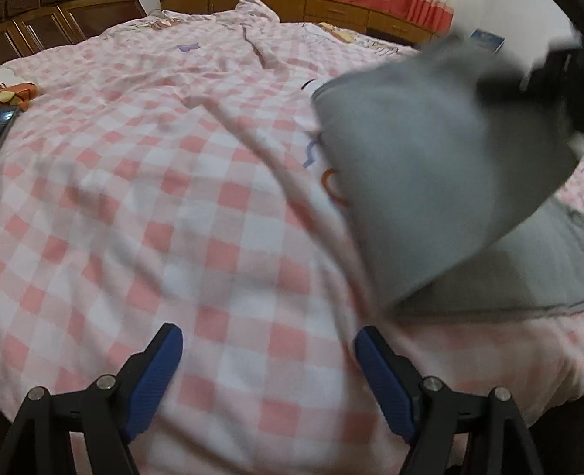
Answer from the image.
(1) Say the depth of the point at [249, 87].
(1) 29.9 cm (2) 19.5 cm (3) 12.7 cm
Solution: 1
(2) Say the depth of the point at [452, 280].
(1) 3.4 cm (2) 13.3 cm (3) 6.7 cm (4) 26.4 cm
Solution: 2
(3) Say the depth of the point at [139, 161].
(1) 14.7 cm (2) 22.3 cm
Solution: 1
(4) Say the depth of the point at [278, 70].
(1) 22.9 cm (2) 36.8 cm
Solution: 2
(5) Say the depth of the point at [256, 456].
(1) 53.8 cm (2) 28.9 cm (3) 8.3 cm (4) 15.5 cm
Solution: 3
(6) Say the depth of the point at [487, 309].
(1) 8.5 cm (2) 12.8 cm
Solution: 2
